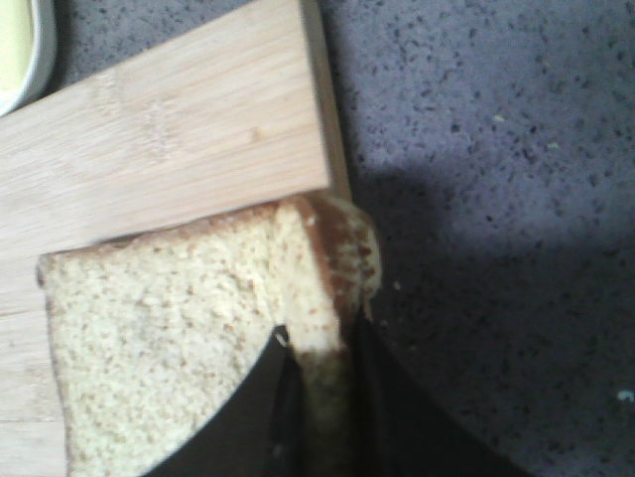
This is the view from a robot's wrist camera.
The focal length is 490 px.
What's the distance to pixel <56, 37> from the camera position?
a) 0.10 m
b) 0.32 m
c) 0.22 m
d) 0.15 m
c)

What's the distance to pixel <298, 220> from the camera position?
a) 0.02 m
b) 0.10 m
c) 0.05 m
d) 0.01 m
b)

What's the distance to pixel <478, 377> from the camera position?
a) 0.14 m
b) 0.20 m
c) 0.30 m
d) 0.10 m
a)

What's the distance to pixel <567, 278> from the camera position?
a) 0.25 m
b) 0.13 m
b)

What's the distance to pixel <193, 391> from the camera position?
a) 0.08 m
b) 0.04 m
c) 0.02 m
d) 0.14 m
d)

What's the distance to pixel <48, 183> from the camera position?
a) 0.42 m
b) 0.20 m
b)

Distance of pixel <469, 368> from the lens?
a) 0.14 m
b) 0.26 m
a)

